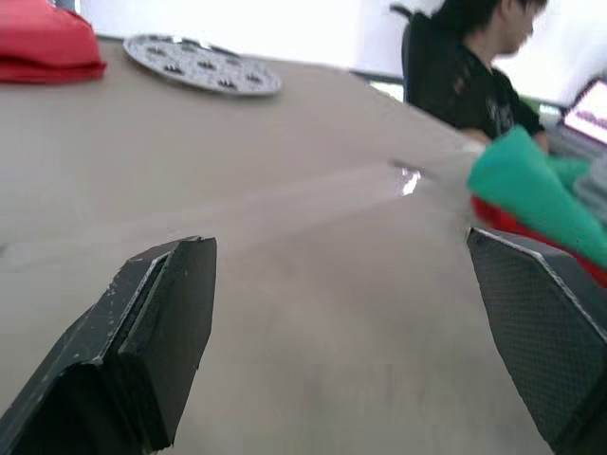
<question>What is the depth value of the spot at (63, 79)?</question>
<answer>Around 38.6 centimeters</answer>
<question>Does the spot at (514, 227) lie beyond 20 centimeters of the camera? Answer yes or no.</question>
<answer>Yes</answer>
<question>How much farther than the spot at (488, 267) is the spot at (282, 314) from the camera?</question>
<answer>Around 12.3 centimeters</answer>
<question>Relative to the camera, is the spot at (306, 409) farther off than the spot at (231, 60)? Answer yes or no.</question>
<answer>No</answer>
